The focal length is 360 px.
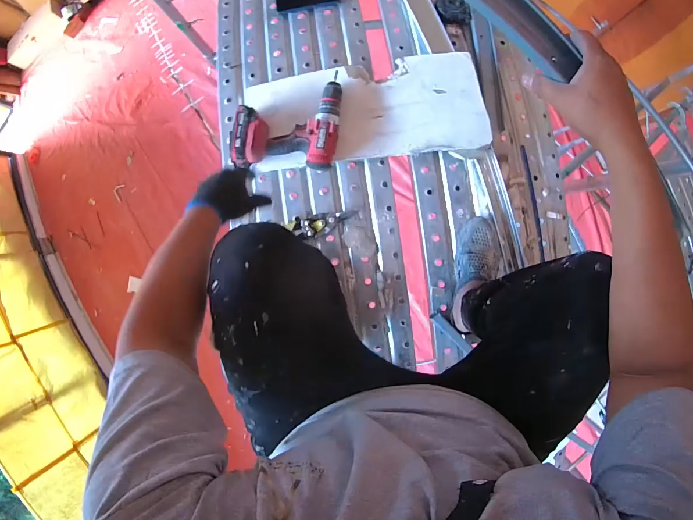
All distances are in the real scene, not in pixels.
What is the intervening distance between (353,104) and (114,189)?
10.289ft

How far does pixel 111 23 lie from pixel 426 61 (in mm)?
3937

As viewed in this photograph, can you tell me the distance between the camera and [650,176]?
0.722 feet

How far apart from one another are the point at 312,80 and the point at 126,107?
3.036 meters

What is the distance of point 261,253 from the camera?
356 millimetres

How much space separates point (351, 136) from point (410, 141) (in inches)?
5.01

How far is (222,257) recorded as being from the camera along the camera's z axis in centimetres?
36.4

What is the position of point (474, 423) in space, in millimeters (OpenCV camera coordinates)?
(121, 157, 299)

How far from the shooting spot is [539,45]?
0.270 m

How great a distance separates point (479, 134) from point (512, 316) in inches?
17.13

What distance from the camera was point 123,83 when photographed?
8.912 feet

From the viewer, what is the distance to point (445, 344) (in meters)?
0.783

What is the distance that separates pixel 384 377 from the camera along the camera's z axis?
43.4 cm

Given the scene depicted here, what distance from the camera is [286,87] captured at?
0.740 meters

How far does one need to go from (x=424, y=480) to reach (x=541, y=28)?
41.2 centimetres

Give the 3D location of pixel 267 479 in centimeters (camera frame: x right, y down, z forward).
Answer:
(-5.7, 15.7, 21.6)

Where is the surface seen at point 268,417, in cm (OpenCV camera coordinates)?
(-9.2, 18.6, 38.4)

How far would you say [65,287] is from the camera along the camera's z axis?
2.810 metres
